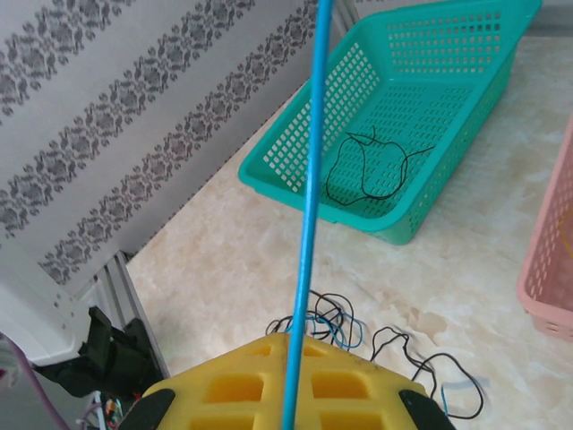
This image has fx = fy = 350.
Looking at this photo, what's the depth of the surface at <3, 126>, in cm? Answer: Roughly 55.8 centimetres from the viewpoint.
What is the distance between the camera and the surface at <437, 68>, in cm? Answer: The surface at <437, 68> sits about 53.2 centimetres away.
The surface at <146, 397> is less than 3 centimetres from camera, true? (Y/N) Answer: N
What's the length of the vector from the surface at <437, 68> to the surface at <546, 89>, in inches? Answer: I'd say 5.9 inches.
